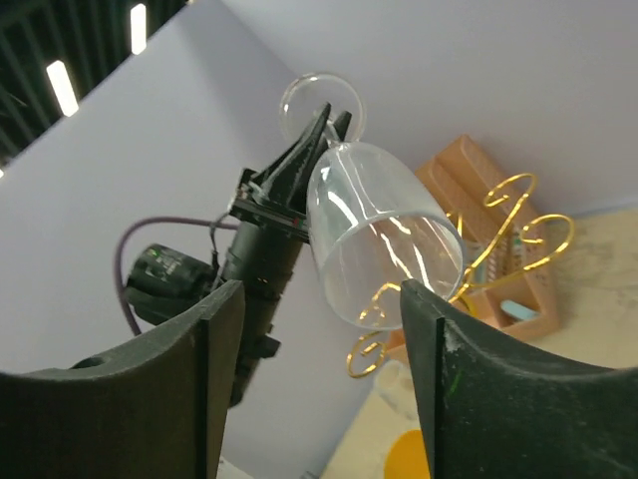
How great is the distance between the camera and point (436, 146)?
91.3cm

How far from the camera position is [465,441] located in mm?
83

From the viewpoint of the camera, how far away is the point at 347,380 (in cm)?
95.1

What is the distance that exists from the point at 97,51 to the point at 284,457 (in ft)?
11.371

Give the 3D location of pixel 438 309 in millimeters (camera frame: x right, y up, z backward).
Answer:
(31, -18, -109)

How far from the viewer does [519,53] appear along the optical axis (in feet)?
2.082

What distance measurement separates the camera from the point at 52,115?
309.7cm

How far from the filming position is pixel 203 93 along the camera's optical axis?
929mm

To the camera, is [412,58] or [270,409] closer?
[412,58]

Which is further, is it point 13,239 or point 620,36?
point 13,239

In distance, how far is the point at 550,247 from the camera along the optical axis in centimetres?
78.1

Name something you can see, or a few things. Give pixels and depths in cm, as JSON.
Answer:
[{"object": "bowl", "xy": [406, 459], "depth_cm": 50.4}]

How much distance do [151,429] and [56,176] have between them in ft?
3.043

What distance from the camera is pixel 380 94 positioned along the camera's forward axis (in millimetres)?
888

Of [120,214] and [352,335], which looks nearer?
[120,214]

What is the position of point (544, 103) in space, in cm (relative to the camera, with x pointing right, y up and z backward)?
(38.1, 24.6, -67.4)

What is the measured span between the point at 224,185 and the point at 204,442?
0.871m

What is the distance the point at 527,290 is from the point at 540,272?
5.1 cm
